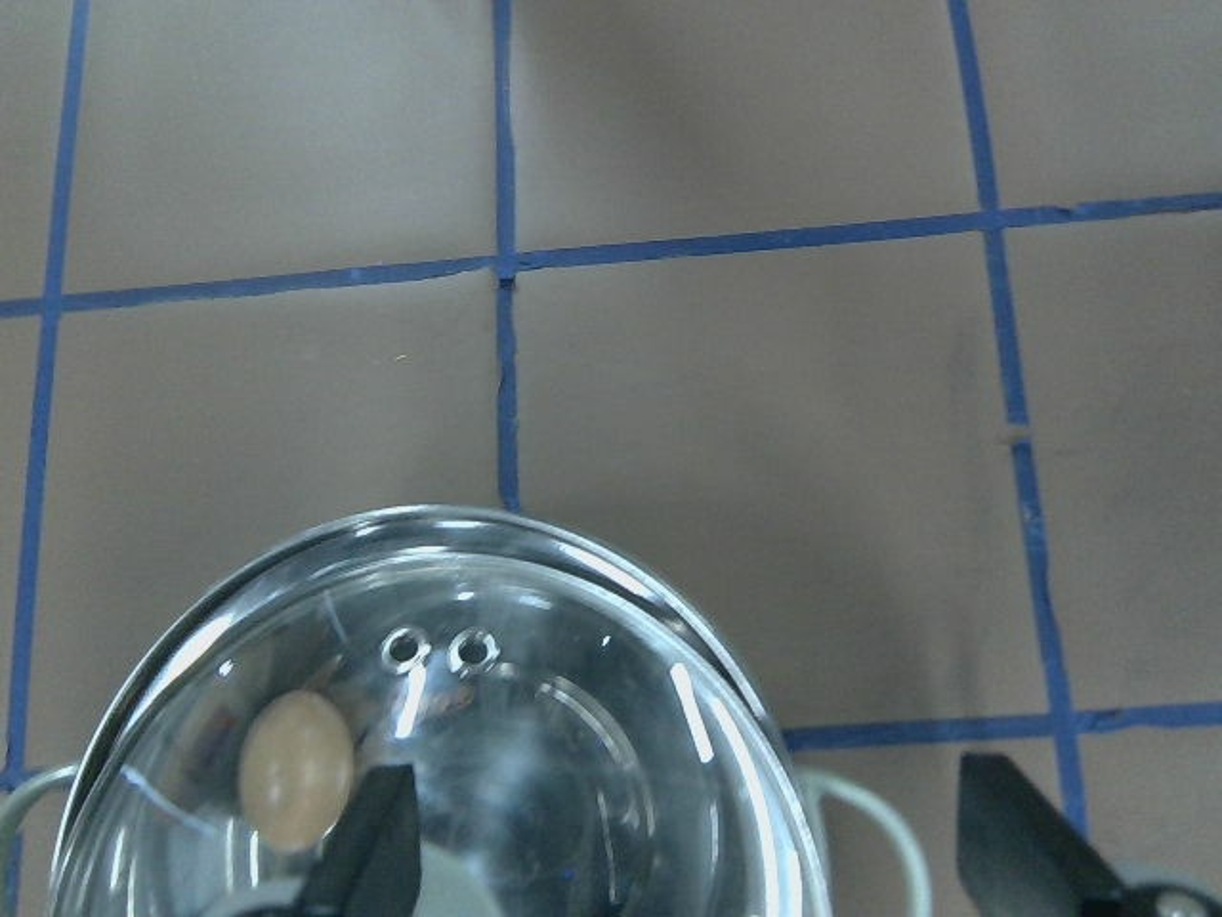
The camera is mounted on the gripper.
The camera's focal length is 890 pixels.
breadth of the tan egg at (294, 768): 4 cm
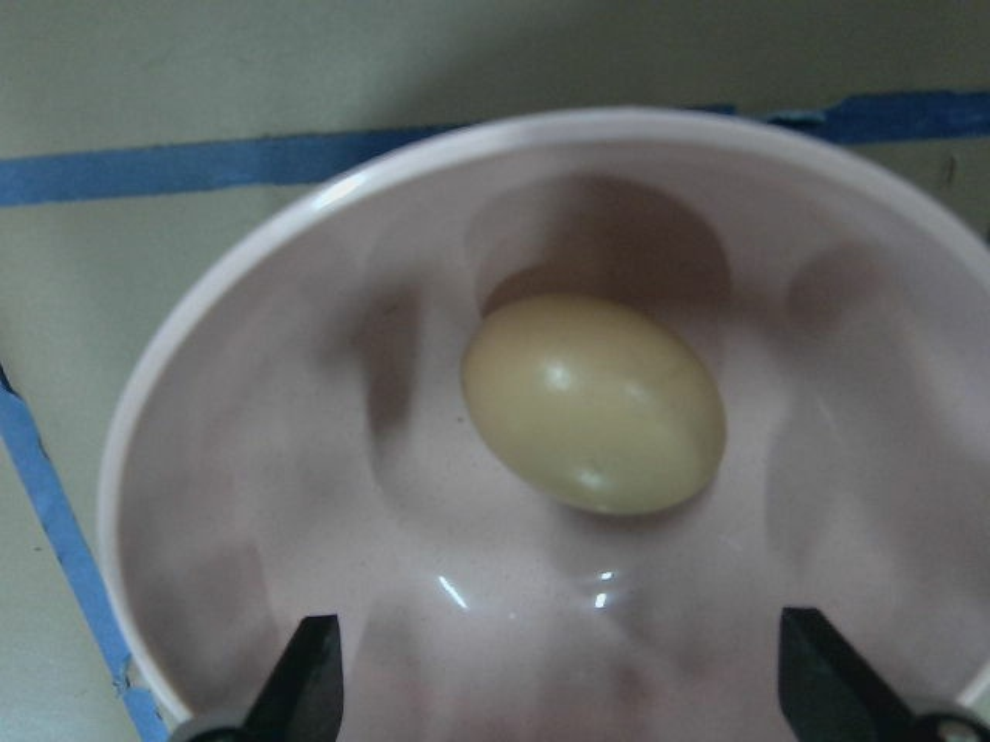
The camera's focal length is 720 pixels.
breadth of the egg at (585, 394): 6 cm
